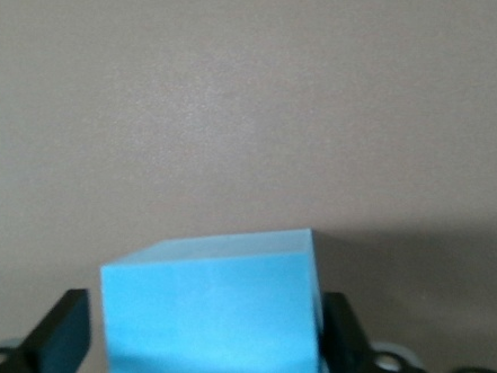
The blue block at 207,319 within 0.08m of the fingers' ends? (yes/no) Yes.
